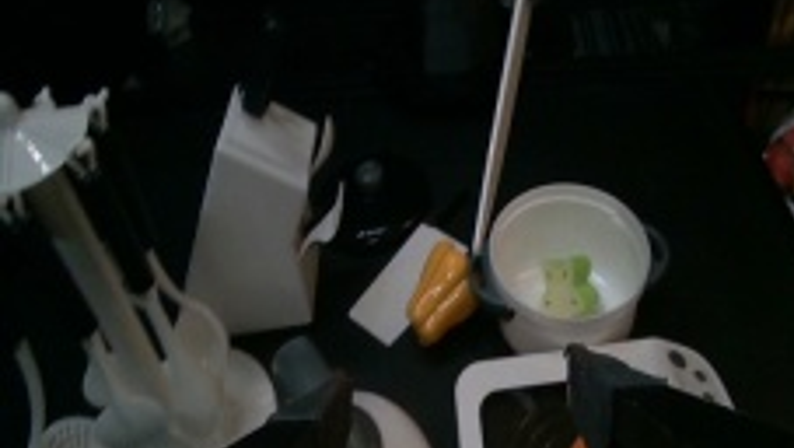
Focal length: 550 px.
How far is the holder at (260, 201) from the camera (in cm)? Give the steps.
Real size ≈ 10.1 cm
Opposite edges: (201, 203), (330, 234)
Apparent size = √((330 − 201)² + (234 − 203)²) = 133 px
Distance = focal length × real size / apparent size = 550 × 10.1 / 133 = 41.8 cm
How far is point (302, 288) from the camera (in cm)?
48.0
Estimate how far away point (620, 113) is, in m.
0.668
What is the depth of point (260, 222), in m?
0.440
